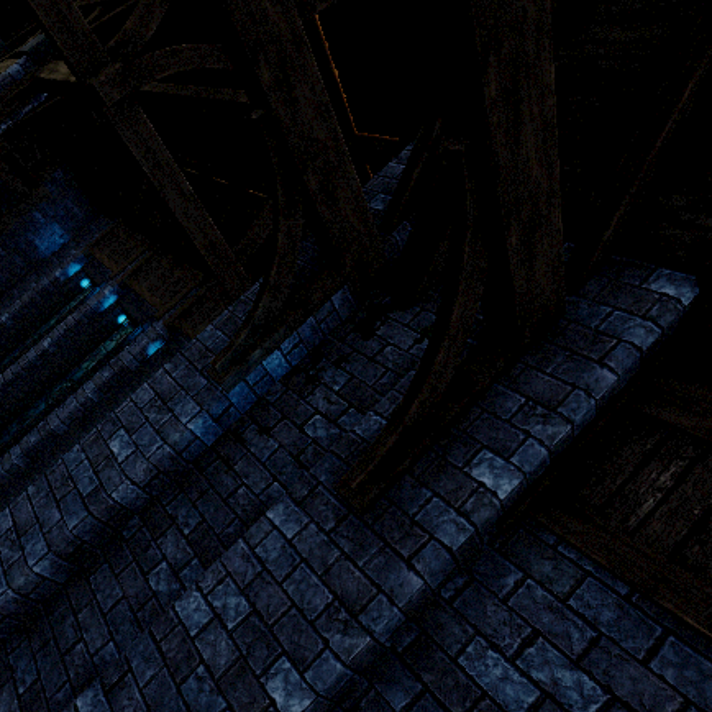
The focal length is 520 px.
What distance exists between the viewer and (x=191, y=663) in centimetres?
254

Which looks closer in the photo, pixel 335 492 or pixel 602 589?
pixel 602 589

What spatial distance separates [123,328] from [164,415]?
9.39 metres

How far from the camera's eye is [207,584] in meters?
2.83

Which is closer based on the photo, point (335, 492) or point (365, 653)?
point (365, 653)

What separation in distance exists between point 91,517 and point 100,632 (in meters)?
0.80

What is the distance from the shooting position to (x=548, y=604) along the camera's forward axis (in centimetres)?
252

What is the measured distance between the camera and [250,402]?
407 centimetres

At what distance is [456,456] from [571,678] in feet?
3.73

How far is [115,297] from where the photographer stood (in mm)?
12811

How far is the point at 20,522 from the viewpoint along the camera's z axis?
3682mm

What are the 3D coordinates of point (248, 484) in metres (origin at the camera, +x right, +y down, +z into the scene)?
(-0.77, 0.92, 3.58)

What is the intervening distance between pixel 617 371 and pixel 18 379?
13.1 m

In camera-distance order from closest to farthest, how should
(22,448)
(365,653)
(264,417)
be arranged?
(365,653) < (264,417) < (22,448)

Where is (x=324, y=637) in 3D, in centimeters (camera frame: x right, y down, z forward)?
(-16, 139, 244)

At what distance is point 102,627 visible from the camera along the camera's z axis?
318 cm

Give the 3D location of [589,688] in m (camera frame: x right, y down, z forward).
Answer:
(1.01, 1.45, 2.25)

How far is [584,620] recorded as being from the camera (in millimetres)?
2428

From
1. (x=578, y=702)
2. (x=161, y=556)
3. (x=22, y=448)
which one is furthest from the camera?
(x=22, y=448)

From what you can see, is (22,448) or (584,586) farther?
(22,448)

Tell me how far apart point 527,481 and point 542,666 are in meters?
0.88

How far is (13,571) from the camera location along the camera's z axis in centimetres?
338

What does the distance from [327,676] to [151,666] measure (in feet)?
3.39
